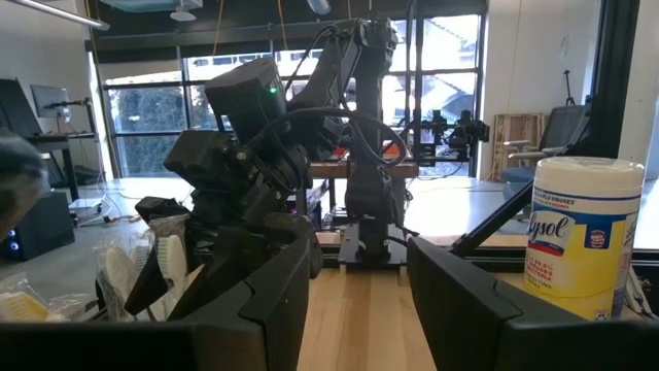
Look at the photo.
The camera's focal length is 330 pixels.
From this vantage point, how far off is point (338, 324)?
Options: 29.6in | 48.7in | 18.0in
Answer: 18.0in
Tell me the distance between point (267, 191) and point (338, 324).
Options: 6.3in | 9.9in
Answer: 9.9in
Does point (267, 191) fall at a range of less than 25in from the camera?
Options: No | Yes
Answer: Yes
How much farther off is point (510, 172) than point (228, 197)?
Options: 44.4in | 112.1in | 27.9in | 70.5in
Answer: 112.1in
From where the camera is, is point (113, 143) the more distant one compared to point (266, 246)?
Options: No | Yes
Answer: Yes
